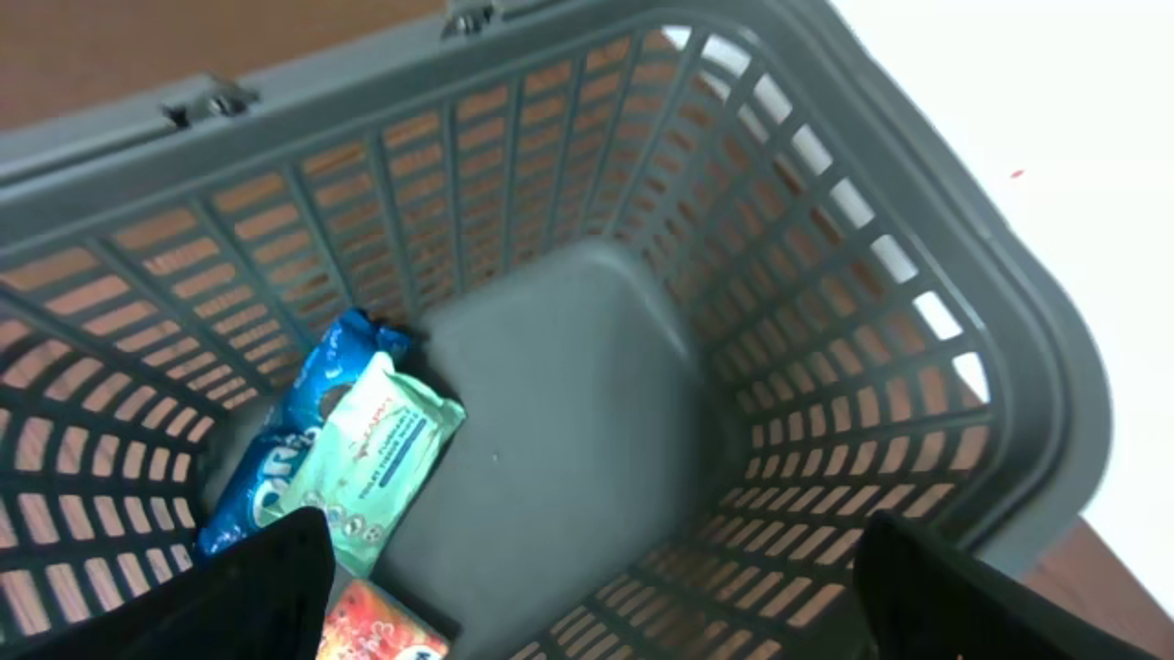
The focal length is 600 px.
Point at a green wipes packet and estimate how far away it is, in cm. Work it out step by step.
Pixel: (393, 422)
Opposite edges: (320, 435), (411, 499)
Size in the image = √((411 − 320)² + (499 − 435)²) = 111 px
Actual size ≈ 7.4 cm
Distance = focal length × actual size ÷ size in the image = 600 × 7.4 ÷ 111 = 40.0 cm
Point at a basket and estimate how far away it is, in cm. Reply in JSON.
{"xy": [630, 189], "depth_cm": 43.6}
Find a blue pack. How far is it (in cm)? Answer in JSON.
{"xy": [356, 336], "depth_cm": 40.5}
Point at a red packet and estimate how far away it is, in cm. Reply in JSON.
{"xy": [373, 631], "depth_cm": 36.9}
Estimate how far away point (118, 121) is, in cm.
21.0
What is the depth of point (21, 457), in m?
0.260
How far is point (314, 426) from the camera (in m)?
0.404
